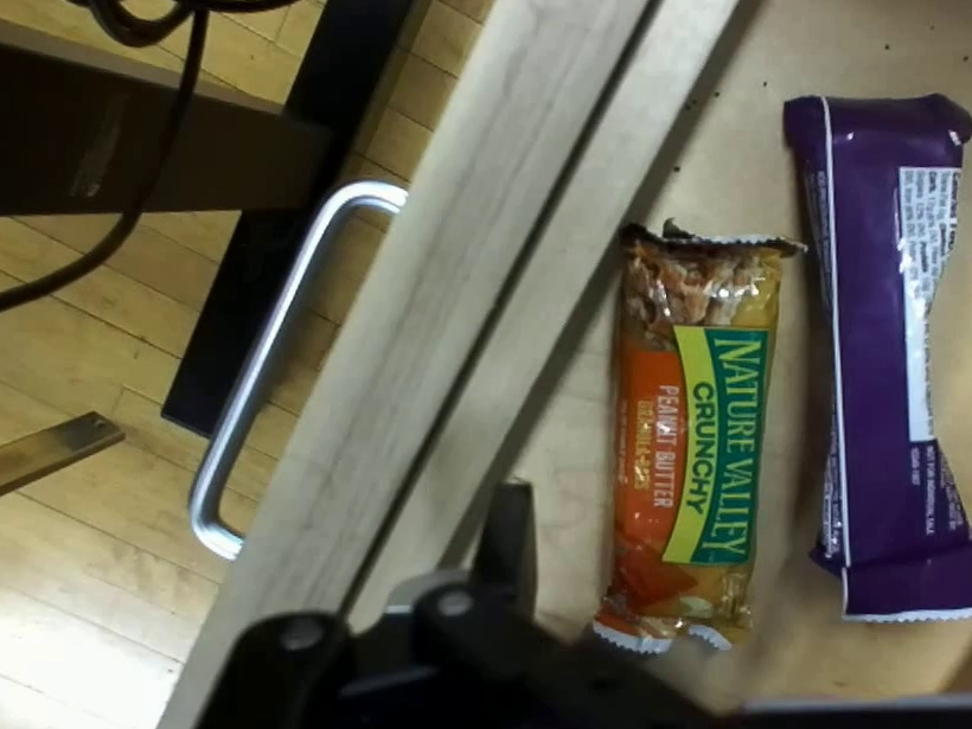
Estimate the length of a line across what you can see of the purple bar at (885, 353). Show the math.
Physical size ≈ 14.4 cm
Endpoints: (877, 98), (894, 621)
Apparent size = √((894 - 877)² + (621 - 98)²) = 523 px
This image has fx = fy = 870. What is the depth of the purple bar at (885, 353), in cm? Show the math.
Distance = focal length × physical size / apparent size = 870 × 14.4 / 523 = 24.0 cm
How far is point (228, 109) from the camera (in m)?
0.588
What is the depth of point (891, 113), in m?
0.223
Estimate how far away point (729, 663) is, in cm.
27.7
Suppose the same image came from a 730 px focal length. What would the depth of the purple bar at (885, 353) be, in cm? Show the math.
Distance = focal length × physical size / apparent size = 730 × 14.4 / 523 = 20.1 cm
